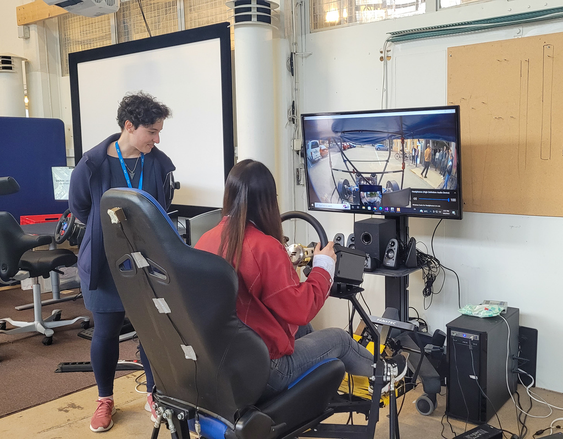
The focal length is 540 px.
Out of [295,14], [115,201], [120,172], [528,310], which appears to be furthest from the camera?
[295,14]

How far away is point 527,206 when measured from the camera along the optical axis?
275cm

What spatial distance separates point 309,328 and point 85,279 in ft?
3.29

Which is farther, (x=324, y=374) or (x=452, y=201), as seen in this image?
(x=452, y=201)

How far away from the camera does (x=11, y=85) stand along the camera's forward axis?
525 centimetres

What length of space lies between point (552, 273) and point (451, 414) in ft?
2.92

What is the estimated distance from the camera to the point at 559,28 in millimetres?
2561

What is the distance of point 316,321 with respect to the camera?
367 centimetres

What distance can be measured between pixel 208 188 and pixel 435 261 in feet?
5.95

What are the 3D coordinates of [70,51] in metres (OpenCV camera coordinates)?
(-2.09, -1.66, 5.30)

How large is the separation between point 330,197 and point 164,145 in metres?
1.79

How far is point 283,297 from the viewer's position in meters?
1.58

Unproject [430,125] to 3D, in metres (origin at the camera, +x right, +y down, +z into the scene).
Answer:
(0.74, -0.47, 2.66)

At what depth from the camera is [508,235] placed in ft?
9.31

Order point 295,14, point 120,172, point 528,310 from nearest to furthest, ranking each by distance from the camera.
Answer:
point 120,172
point 528,310
point 295,14

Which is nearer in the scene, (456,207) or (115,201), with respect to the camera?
(115,201)

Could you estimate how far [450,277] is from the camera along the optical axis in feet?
10.1

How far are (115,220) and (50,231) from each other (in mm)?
3002

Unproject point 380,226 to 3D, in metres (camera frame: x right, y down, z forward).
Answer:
(0.51, 0.03, 2.78)

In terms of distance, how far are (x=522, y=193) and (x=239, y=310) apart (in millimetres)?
1827

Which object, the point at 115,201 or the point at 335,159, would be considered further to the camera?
the point at 335,159

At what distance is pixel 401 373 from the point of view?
6.32ft

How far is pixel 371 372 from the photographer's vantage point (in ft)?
6.40
